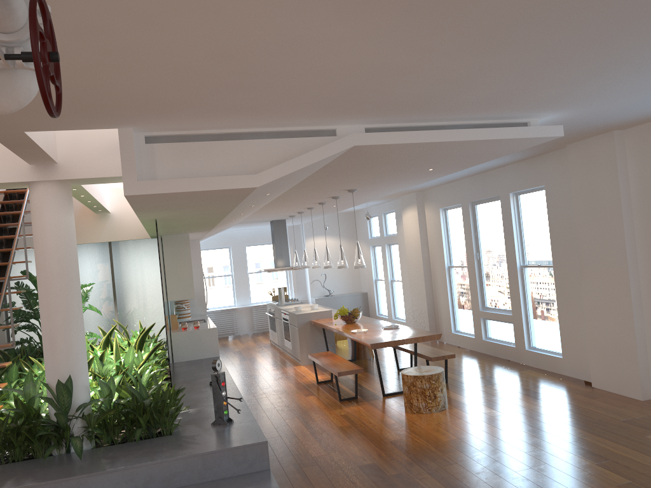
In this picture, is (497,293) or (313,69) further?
(497,293)

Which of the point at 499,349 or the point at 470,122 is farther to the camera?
the point at 499,349

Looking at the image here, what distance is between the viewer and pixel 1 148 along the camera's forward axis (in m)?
4.49

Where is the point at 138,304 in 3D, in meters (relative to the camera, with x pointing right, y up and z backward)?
(-2.94, -0.95, -8.87)

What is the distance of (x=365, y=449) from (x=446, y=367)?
7.82ft

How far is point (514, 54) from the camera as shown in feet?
9.68

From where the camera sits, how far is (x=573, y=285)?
6581 mm

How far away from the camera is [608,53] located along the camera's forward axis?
309cm

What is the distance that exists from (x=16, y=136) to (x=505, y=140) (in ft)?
11.6

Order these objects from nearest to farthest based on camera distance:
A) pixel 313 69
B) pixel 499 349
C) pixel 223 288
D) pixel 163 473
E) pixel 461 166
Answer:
pixel 313 69 → pixel 163 473 → pixel 461 166 → pixel 499 349 → pixel 223 288

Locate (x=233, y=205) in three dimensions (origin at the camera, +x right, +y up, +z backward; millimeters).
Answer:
(-814, 341, -4997)

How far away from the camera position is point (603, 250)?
591cm

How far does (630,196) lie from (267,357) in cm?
660

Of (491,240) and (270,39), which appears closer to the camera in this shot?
(270,39)

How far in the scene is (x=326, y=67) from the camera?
2.87 meters

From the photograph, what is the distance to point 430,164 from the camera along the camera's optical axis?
551 centimetres

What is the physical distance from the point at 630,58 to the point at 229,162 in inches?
102

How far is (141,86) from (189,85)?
9.3 inches

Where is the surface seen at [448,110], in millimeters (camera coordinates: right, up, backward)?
(887, 965, -4067)

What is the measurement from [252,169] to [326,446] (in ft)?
8.87

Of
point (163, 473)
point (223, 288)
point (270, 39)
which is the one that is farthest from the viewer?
point (223, 288)

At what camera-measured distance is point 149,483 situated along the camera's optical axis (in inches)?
162

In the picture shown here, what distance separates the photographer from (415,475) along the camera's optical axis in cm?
433
